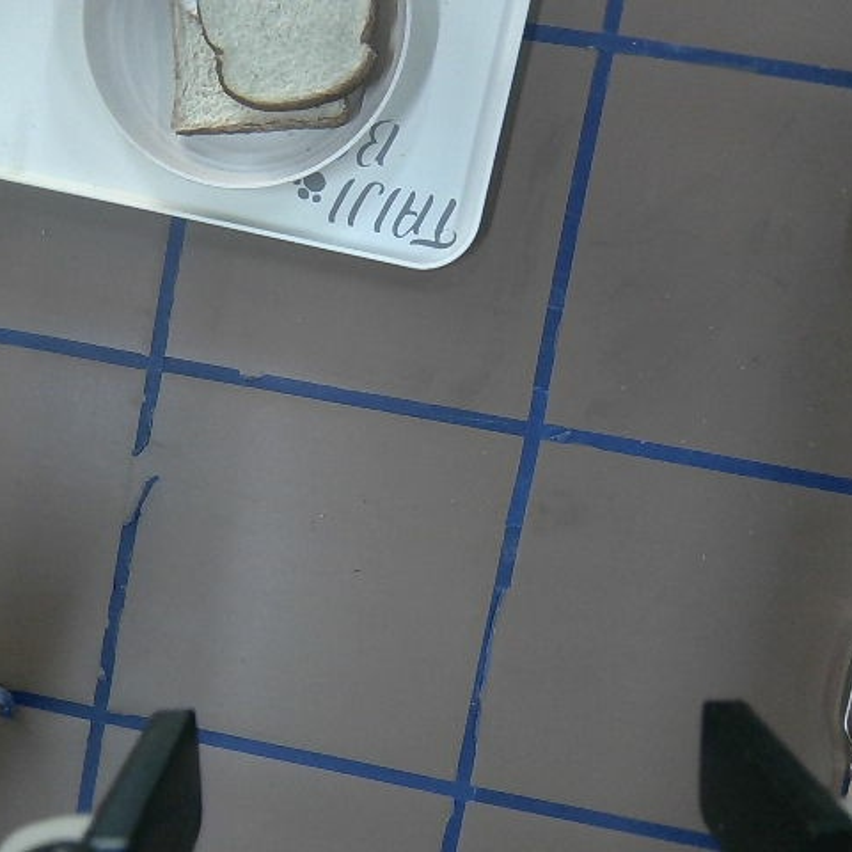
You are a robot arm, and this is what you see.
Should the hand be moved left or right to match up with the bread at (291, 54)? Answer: Left.
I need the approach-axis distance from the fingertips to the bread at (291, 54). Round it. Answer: Roughly 34 cm.
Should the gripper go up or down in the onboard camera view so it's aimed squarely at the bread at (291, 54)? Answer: Up.
